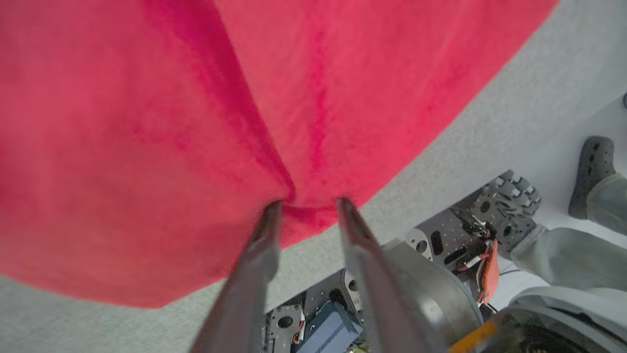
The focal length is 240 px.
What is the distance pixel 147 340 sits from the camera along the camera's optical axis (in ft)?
0.47

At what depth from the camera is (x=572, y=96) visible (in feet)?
0.52

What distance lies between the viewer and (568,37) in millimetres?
134

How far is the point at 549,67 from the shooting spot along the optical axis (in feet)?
0.46

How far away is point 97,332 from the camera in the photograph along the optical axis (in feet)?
0.42

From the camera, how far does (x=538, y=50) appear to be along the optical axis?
0.13 m

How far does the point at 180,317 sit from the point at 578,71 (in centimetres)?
29.4

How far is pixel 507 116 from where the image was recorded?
15.3cm

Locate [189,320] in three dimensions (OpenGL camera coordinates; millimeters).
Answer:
(-74, -91, -143)

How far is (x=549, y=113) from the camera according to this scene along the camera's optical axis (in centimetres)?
16.2

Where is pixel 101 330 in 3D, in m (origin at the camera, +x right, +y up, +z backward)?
(-0.119, -0.091, -0.130)

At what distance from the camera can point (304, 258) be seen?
156 millimetres

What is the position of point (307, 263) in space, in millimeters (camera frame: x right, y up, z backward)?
(-3, -61, -158)
